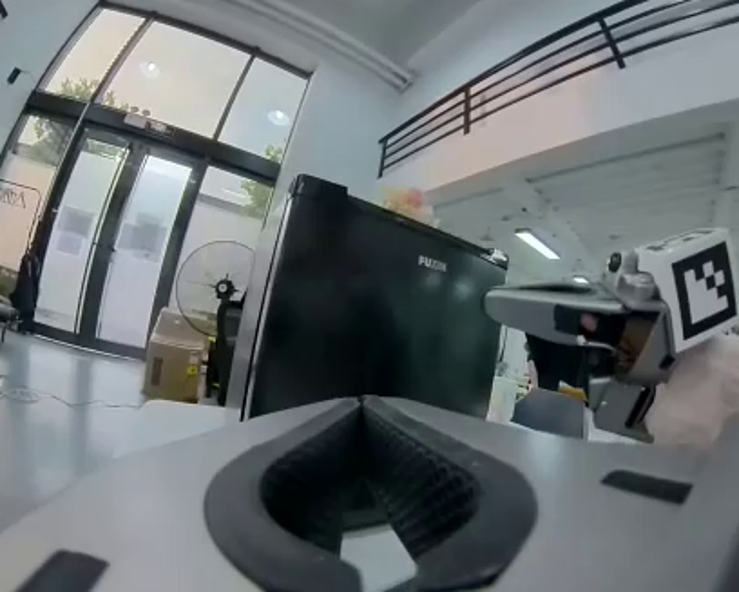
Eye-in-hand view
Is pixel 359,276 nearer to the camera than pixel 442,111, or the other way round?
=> Pixel 359,276
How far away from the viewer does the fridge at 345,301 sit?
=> 0.34 m
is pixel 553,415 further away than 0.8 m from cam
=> Yes
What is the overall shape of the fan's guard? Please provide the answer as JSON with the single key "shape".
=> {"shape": "round"}
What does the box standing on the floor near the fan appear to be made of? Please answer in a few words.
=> Brown cardboard
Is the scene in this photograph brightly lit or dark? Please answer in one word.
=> Bright
